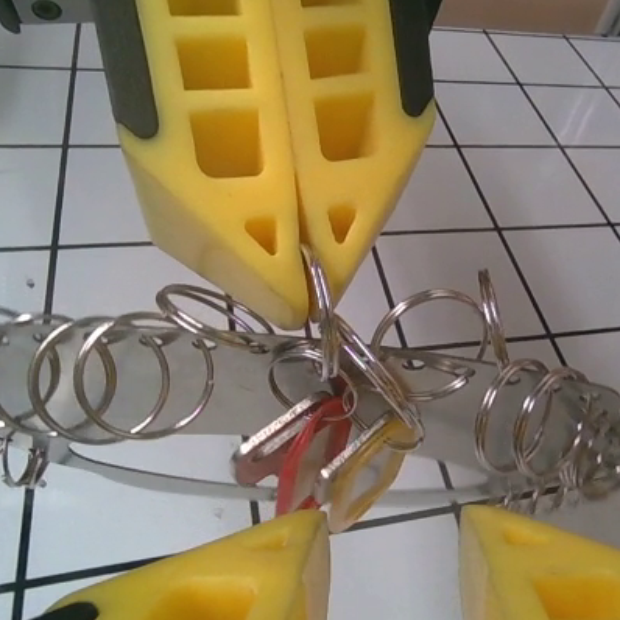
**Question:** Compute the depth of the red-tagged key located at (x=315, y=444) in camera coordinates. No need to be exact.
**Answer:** ~12 cm

